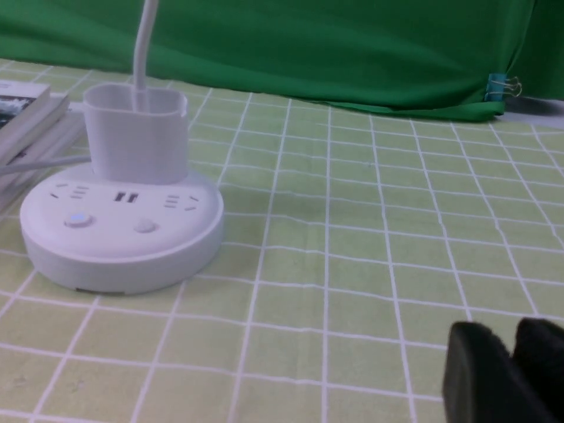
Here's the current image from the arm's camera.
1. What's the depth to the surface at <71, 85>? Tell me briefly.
The surface at <71, 85> appears at a camera distance of 62.9 centimeters.
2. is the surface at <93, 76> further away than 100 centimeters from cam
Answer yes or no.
No.
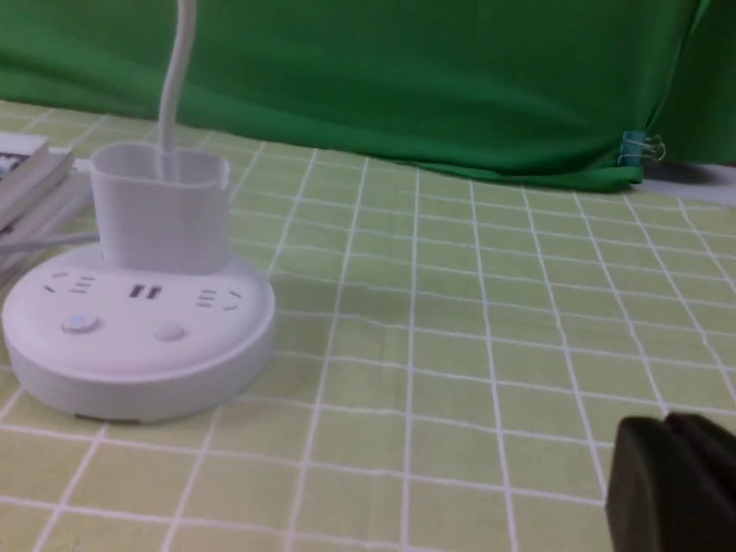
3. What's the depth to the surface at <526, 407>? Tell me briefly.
The surface at <526, 407> appears at a camera distance of 38.0 centimeters.
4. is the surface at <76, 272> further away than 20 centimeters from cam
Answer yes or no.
Yes.
